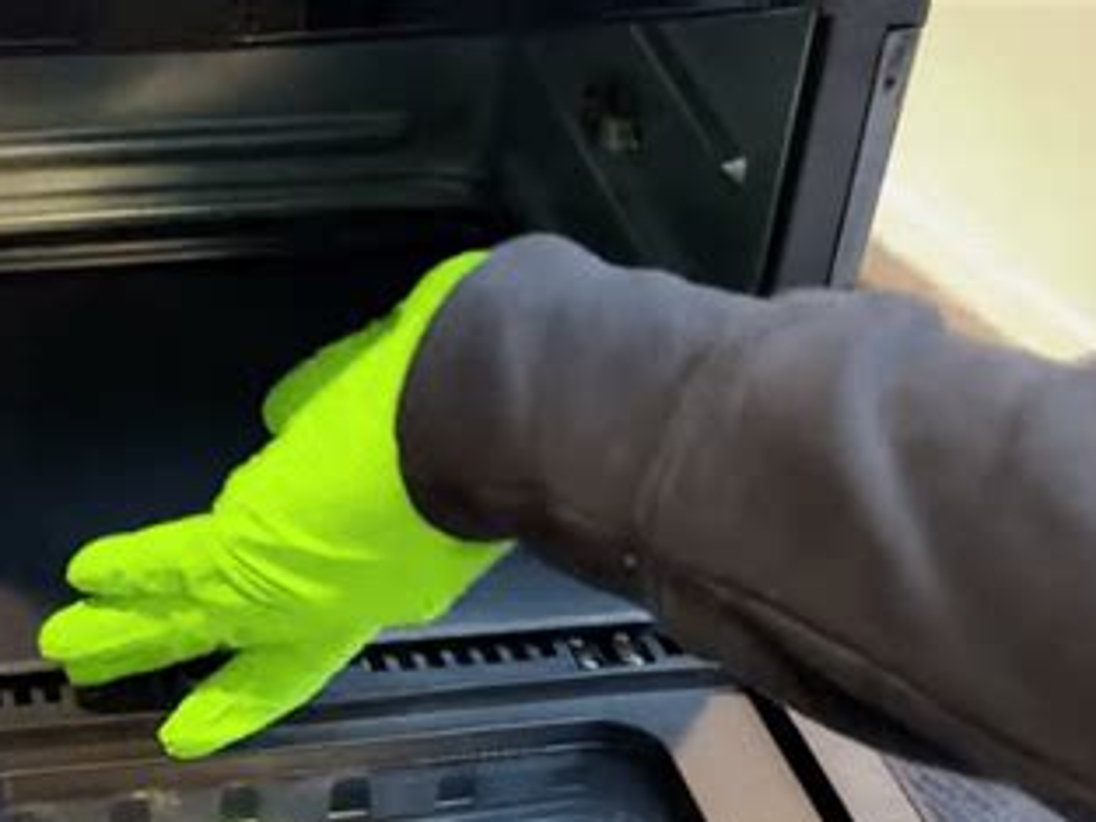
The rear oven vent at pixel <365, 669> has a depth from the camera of 1134 mm.
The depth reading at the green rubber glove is 1014 mm.
